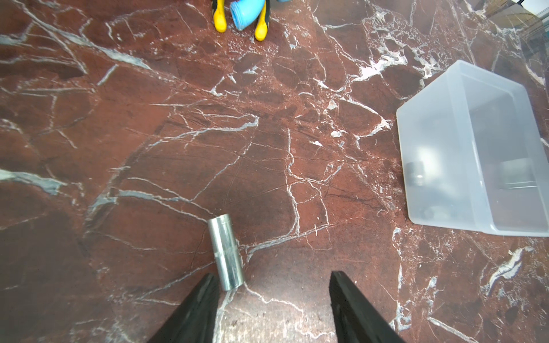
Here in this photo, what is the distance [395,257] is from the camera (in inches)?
7.72

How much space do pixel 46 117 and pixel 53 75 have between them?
32mm

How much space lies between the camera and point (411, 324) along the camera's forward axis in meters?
0.185

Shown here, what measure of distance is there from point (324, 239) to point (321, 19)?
0.790 ft

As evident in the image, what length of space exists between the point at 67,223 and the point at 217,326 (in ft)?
0.393

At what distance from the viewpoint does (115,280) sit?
0.126 meters

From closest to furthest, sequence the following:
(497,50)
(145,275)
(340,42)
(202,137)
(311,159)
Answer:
(145,275) < (202,137) < (311,159) < (340,42) < (497,50)

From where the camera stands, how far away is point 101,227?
5.11 inches

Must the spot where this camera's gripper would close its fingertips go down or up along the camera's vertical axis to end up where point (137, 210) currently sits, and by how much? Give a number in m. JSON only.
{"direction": "up", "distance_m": 0.023}

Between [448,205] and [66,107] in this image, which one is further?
[448,205]

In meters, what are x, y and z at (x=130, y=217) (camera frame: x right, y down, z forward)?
(-0.101, 0.031, 0.136)

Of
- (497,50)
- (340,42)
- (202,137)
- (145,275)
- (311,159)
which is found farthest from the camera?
(497,50)

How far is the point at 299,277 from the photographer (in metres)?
0.162

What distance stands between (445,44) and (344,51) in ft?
0.704

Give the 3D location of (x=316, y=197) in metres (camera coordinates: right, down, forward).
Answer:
(0.041, 0.024, 0.183)

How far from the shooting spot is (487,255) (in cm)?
23.9

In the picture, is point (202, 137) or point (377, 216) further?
point (377, 216)

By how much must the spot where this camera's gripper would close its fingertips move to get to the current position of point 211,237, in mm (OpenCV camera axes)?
(-45, -5, 43)

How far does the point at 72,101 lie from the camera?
0.459 feet

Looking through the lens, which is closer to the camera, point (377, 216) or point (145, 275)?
point (145, 275)

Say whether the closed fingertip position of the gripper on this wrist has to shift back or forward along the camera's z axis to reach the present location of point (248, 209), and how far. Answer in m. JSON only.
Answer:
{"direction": "forward", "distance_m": 0.066}

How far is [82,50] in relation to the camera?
0.149 meters

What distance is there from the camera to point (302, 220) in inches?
6.86

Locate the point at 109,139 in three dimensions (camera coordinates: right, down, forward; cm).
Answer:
(-12.1, -2.2, 14.2)

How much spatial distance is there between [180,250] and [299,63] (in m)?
0.203

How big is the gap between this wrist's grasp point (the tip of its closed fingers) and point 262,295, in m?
0.070

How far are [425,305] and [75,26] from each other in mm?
392
